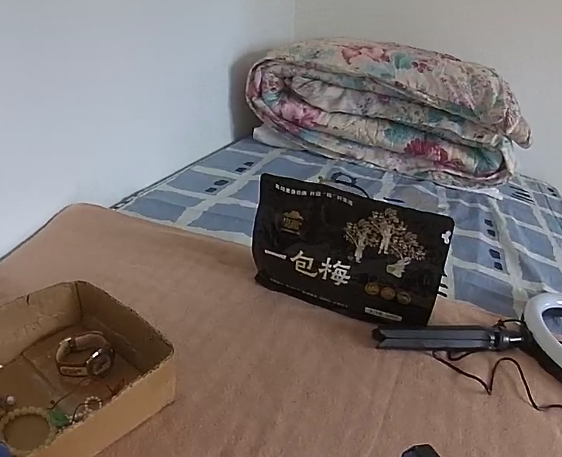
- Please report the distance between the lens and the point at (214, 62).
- 1.112 meters
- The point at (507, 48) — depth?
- 1.383 meters
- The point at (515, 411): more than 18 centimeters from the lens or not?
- yes
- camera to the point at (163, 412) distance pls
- 0.394 meters
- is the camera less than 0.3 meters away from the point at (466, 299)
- no
